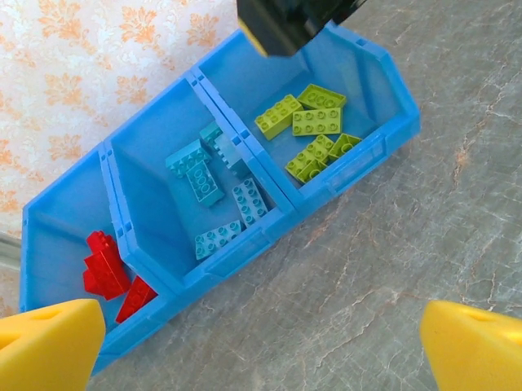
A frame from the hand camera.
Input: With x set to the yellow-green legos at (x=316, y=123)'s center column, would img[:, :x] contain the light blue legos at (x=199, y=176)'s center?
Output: Yes
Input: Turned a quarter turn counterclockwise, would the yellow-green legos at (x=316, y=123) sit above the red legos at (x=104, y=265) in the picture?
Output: Yes
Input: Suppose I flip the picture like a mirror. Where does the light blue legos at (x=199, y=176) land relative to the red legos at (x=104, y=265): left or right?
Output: Left
